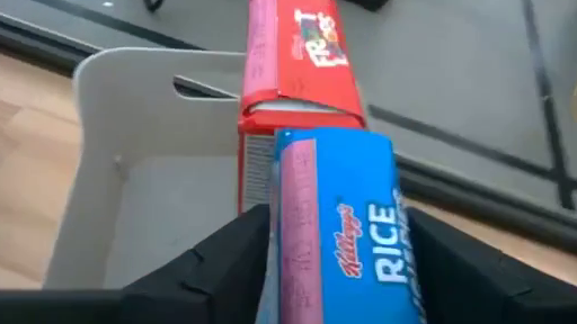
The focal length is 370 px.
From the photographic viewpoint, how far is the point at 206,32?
169.5 cm

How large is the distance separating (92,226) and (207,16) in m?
1.767

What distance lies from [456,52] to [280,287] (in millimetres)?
2170

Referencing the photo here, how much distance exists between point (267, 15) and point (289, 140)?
0.198 feet

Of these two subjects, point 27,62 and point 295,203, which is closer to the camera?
point 295,203

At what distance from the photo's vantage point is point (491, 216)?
0.821ft

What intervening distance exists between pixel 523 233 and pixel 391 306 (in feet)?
0.750

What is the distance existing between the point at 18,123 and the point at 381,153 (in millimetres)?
253

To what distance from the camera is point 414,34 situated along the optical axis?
1.986m

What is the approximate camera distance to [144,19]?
5.531ft

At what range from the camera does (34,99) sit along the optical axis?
0.858 ft

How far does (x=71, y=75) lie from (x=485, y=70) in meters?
2.052

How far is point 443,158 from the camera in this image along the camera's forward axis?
4.763 feet

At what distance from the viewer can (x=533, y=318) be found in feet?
0.166

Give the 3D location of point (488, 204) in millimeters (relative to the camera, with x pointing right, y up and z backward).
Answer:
(141, -30, -249)

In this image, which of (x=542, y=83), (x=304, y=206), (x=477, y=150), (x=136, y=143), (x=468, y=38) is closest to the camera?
(x=304, y=206)

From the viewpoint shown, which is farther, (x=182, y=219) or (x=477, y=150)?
(x=477, y=150)

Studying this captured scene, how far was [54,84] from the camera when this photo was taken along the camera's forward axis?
0.892 feet

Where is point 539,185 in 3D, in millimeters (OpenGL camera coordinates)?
(1027, -95, -1435)

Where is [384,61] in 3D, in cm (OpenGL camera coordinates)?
(48.2, 50.3, -179.1)

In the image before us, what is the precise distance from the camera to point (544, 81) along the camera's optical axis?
1898 mm

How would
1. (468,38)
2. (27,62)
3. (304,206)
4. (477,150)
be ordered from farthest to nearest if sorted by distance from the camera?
(468,38) → (477,150) → (27,62) → (304,206)

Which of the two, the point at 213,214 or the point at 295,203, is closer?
the point at 295,203
